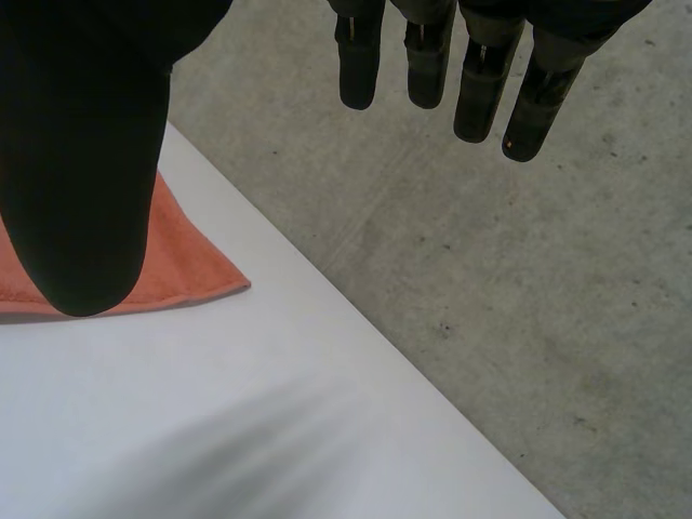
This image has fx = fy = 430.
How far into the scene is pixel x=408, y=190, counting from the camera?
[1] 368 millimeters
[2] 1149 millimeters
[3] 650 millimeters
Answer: 3
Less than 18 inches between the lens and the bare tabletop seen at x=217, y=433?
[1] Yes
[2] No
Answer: 1
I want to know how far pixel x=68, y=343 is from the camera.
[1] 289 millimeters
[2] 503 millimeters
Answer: 1
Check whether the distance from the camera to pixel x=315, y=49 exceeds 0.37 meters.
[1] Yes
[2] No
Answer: 1
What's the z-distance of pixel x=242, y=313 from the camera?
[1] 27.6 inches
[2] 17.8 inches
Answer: 2
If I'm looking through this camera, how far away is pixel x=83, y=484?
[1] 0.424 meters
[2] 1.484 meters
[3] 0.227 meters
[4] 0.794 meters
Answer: 3
